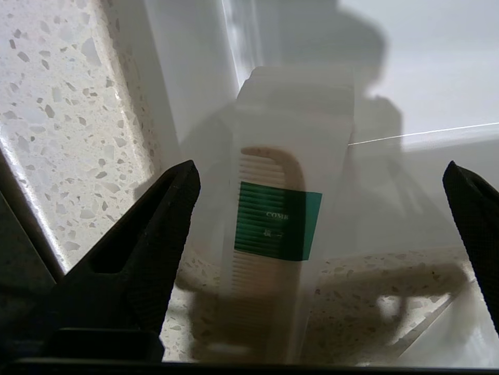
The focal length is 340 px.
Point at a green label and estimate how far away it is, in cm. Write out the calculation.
Pixel: (276, 216)
Edges: (238, 217), (314, 228)
Size in pixels = √((314 − 238)² + (228 − 217)²) = 77 px
Physical size ≈ 2.8 cm
Depth = focal length × physical size / size in pixels = 340 × 2.8 / 77 = 12.4 cm
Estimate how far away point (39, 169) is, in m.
0.12
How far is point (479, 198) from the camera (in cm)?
10.2
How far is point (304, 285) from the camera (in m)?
0.13
